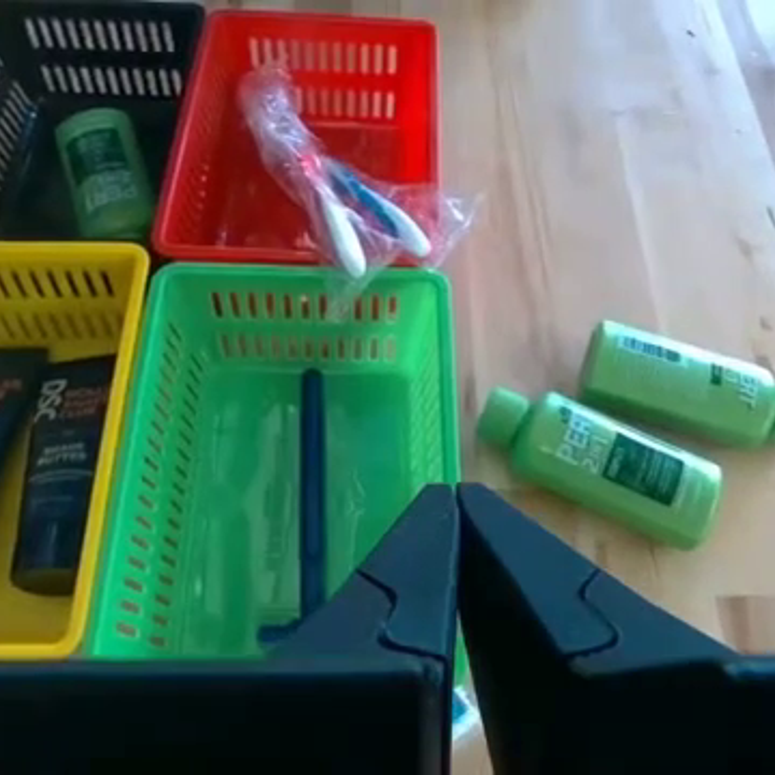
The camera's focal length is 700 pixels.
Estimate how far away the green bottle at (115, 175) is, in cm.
32.4
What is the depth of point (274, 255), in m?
0.272
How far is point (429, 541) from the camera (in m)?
0.081
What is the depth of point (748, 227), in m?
0.369
